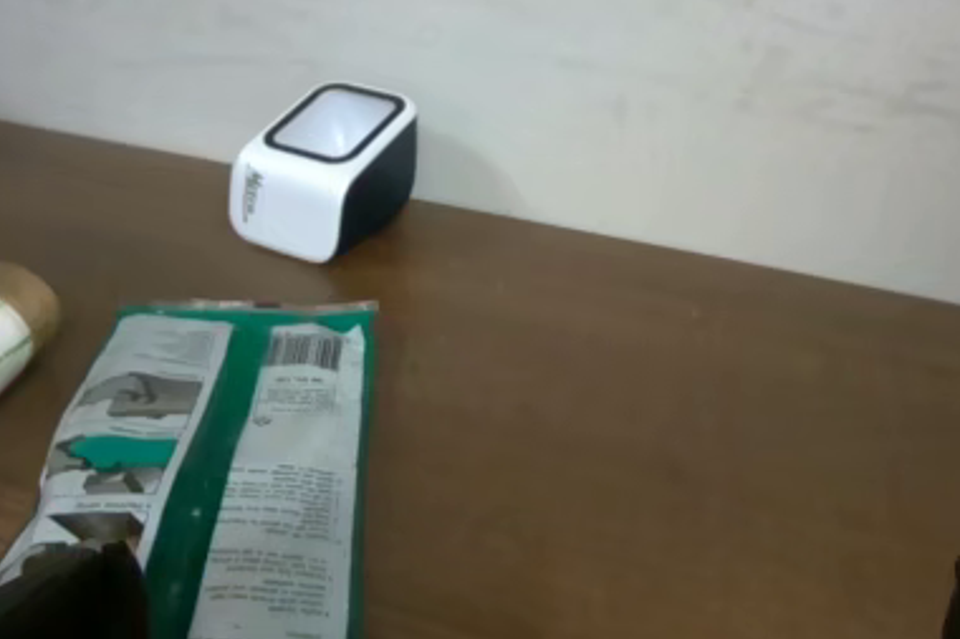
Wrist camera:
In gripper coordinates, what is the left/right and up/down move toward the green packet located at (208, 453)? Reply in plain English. To line the gripper up with the green packet located at (208, 453) in its own frame, it should move 0.132 metres to the left and 0.126 metres down.
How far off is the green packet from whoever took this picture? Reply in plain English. The green packet has a depth from the camera of 0.338 metres.
